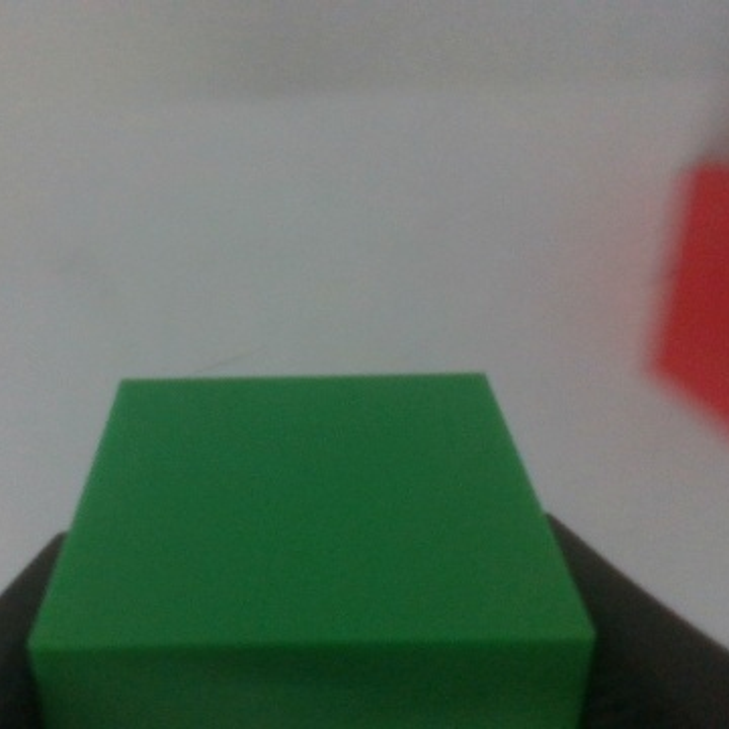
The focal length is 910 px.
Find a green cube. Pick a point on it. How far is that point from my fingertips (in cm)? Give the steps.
Where the fingertips would meet: pixel (322, 589), depth ≈ 11.9 cm
Green cube: pixel (312, 580), depth ≈ 9.4 cm
Forward = object depth - fingertip depth = 9.4 - 11.9 = -2.5 cm
Right of the fingertips ≈ -0.2 cm
Down from the fingertips ≈ -0.7 cm
Straight-line distance = sqrt(forward^2 + right^2 + down^2) = sqrt((-2.5)^2 + (-0.2)^2 + (-0.7)^2) = 2.6 cm
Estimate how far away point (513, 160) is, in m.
0.208
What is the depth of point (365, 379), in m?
0.144
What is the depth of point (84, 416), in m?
0.220
